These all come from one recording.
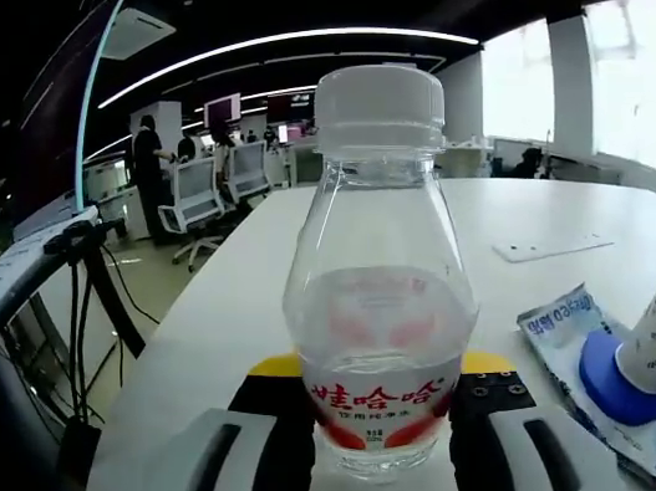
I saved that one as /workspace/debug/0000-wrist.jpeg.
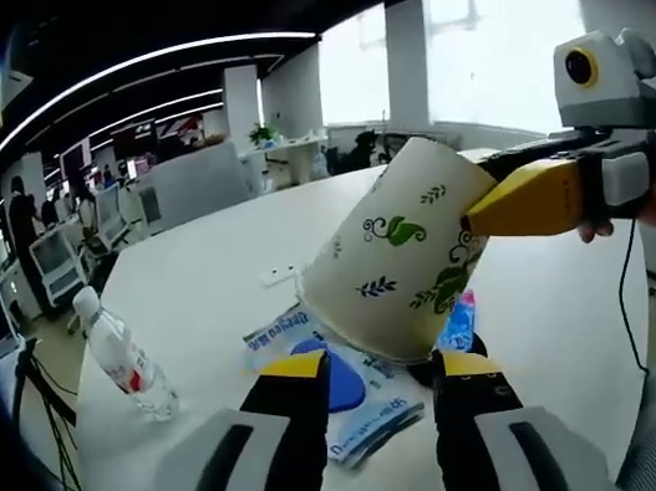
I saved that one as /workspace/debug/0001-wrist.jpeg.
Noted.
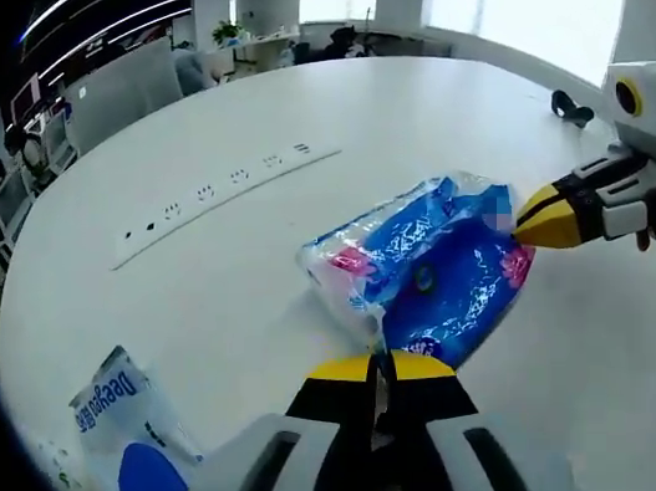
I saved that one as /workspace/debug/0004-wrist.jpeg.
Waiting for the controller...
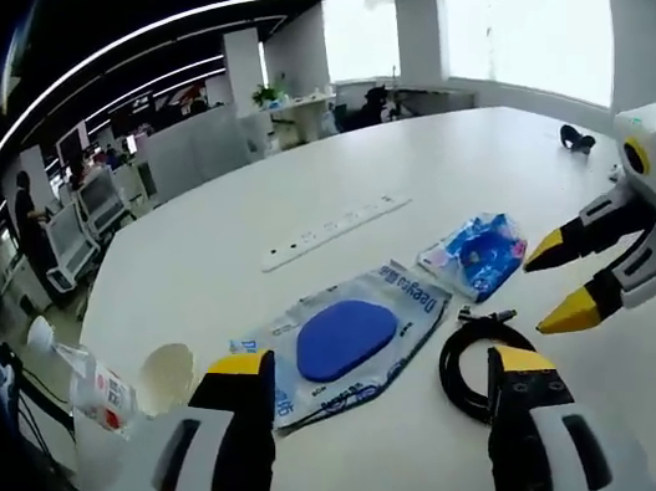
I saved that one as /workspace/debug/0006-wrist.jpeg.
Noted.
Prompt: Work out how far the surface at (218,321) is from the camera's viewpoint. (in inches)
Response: ~12.5 inches

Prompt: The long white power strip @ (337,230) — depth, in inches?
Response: ~16.9 inches

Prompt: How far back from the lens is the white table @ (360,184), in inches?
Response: ~21.8 inches

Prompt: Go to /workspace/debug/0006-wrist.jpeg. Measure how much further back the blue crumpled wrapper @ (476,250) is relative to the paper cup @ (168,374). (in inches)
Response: ~4.1 inches

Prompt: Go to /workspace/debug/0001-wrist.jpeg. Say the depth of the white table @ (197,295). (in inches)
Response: ~18.2 inches

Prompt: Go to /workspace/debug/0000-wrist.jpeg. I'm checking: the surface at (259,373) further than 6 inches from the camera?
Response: No

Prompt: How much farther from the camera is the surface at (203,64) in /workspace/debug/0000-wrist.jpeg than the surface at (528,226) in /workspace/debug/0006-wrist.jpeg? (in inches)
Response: 134.1 inches

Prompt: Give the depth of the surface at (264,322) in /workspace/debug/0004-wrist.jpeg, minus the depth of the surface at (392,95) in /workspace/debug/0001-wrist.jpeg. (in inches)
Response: -102.8 inches

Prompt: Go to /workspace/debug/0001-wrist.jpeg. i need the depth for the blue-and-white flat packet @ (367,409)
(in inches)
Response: ~8.8 inches

